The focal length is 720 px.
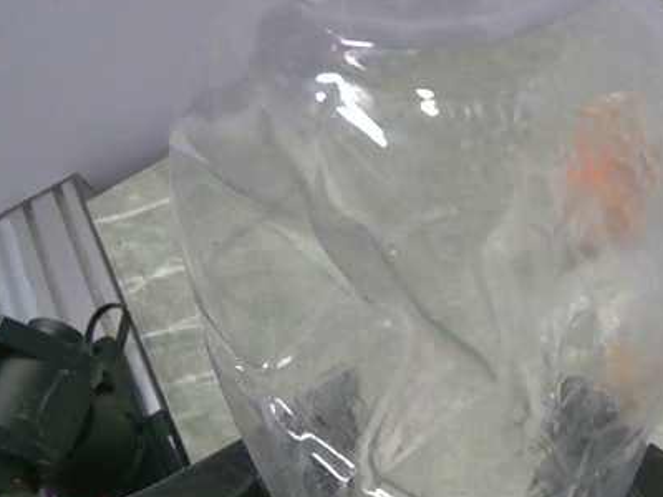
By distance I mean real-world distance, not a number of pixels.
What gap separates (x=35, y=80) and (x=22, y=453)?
0.35 m

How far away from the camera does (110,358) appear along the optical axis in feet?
1.92

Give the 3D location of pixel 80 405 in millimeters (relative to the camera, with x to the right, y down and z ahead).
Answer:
(-141, 91, 447)

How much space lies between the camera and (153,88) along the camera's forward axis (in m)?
0.70

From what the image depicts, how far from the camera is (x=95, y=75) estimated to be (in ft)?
2.21

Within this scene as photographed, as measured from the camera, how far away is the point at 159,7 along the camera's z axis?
2.144ft

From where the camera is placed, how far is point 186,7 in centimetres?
66.1

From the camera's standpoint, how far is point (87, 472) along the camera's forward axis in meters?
0.48

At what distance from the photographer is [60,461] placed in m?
0.44

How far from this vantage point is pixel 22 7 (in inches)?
24.25

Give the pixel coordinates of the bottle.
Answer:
[435, 237]

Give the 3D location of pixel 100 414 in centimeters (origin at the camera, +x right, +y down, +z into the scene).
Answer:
(-14.2, 10.6, 48.6)
